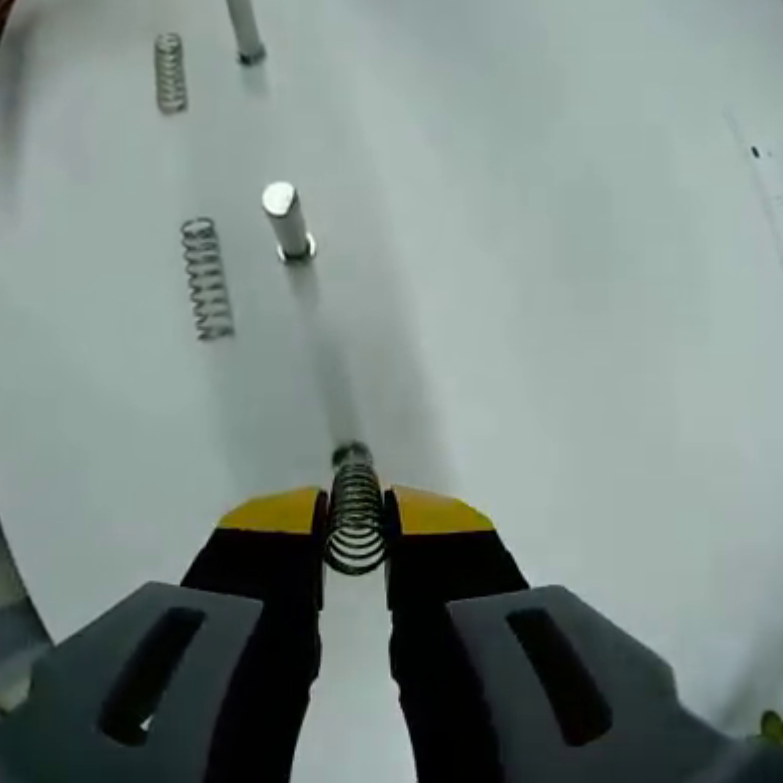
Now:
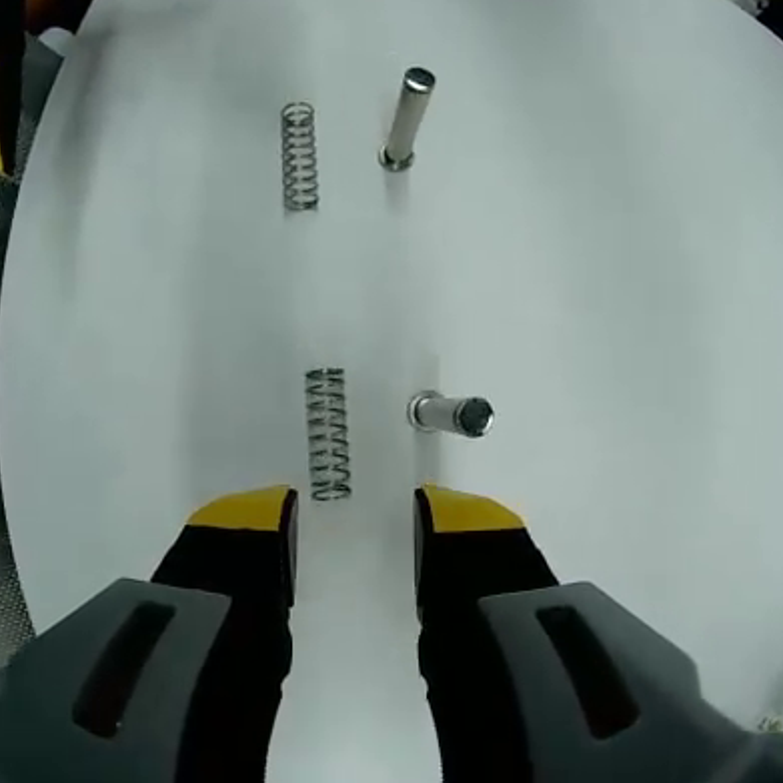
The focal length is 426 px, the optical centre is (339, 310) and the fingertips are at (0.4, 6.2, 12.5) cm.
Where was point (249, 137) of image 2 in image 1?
[139, 72]
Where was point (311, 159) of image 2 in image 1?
[180, 73]
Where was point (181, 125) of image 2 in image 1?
[91, 80]
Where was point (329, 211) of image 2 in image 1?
[197, 107]
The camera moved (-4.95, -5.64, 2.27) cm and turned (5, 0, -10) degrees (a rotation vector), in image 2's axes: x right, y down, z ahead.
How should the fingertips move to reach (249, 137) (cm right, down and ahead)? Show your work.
Same point in image 1: (139, 72)
Lens distortion: too large to triangulate
Estimated depth ≈ 19.0 cm
Right of the camera ≈ -4.4 cm
Down from the camera ≈ -8.4 cm
Offset = (right, down, depth) - fingertips = (-4.4, -8.4, 19.0) - (0.4, 6.2, 12.5) = (-4.8, -14.6, 6.5) cm
Between the fingers? no
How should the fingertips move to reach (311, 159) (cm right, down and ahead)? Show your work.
Same point in image 1: (180, 73)
Lens distortion: too large to triangulate
Estimated depth ≈ 18.7 cm
Right of the camera ≈ -1.3 cm
Down from the camera ≈ -7.0 cm
Offset = (right, down, depth) - fingertips = (-1.3, -7.0, 18.7) - (0.4, 6.2, 12.5) = (-1.7, -13.2, 6.2) cm
Between the fingers? no
